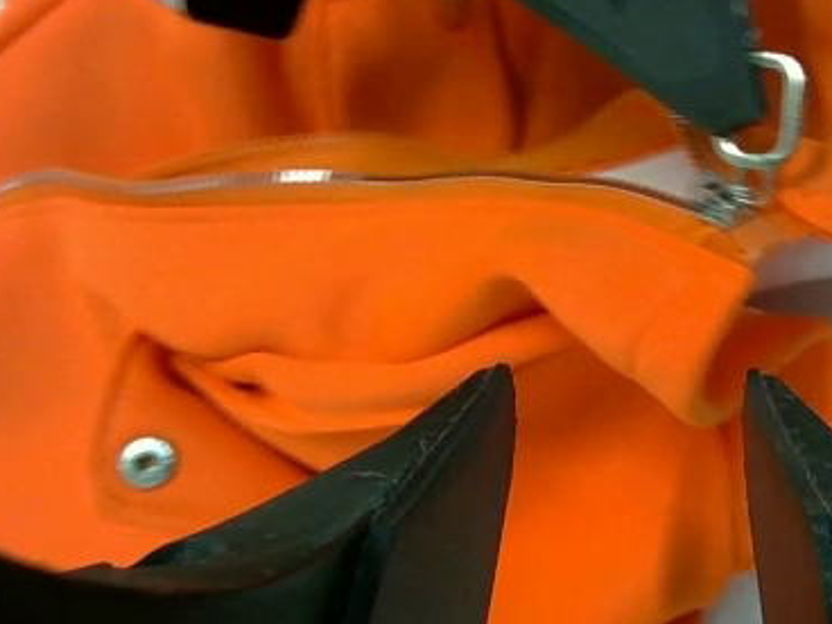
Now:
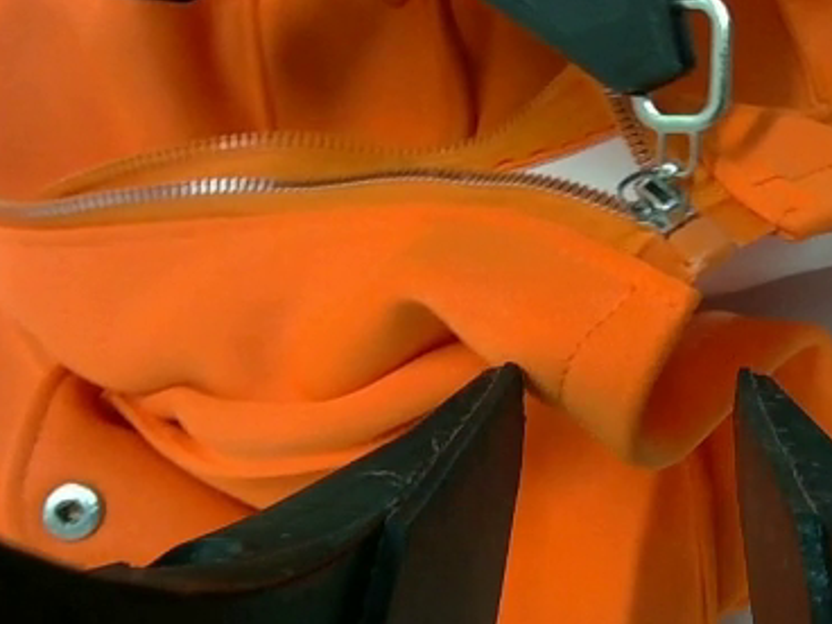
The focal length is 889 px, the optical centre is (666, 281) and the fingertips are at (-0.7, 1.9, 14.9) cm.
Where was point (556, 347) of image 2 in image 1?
[629, 319]
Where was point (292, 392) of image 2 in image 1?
[372, 355]
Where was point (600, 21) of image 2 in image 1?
[694, 75]
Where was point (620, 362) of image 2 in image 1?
[688, 331]
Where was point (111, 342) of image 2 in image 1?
[195, 310]
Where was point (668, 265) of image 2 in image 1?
[729, 253]
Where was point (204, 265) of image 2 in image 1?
[295, 242]
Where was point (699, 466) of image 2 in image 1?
[720, 444]
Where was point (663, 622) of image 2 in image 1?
[682, 574]
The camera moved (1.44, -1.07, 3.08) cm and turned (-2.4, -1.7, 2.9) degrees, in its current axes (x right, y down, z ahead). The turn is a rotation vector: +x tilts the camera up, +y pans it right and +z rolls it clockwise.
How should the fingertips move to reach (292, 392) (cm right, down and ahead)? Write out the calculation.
Match in image 1: (372, 355)
Lens distortion: small
Without the rotation = (372, 355) rotated by (2.4, 1.7, -2.9) degrees = (405, 331)
Parallax in x = 405 - 292 = 113 px
Pixels from centre = 405 - 666 = -261 px
Depth = (focal length × move right - pixels from centre × move ahead) / parallax = (889 × 1.44 - (-261) × 3.08) / 113 = (1280.16 - (-803.88)) / 113 = 2084.04 / 113 = 18.4 cm
Right of the camera = (x - centre x) × depth / focal length = (292 - 666) × 18.4 / 889 = -7.7 cm
Down from the camera = (y - centre y) × depth / focal length = (392 - 281) × 18.4 / 889 = 2.3 cm
Offset = (right, down, depth) - fingertips = (-7.7, 2.3, 18.4) - (-0.7, 1.9, 14.9) = (-7.0, 0.4, 3.5) cm
Is that point where the fingertips would close? no
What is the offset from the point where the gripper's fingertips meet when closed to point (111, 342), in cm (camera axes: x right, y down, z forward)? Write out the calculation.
Match in image 1: (195, 310)
Lens distortion: small
Without the rotation = (195, 310) rotated by (2.4, 1.7, -2.9) degrees = (230, 295)
Parallax in x = 230 - 111 = 119 px
Pixels from centre = 230 - 666 = -436 px
Depth = (focal length × move right - pixels from centre × move ahead) / parallax = (889 × 1.44 - (-436) × 3.08) / 119 = (1280.16 - (-1342.88)) / 119 = 2623.04 / 119 = 22.0 cm
Right of the camera ≈ -13.9 cm
Down from the camera ≈ 1.5 cm
Offset = (right, down, depth) - fingertips = (-13.9, 1.5, 22.0) - (-0.7, 1.9, 14.9) = (-13.2, -0.4, 7.1) cm
Is that point where the fingertips would close? no
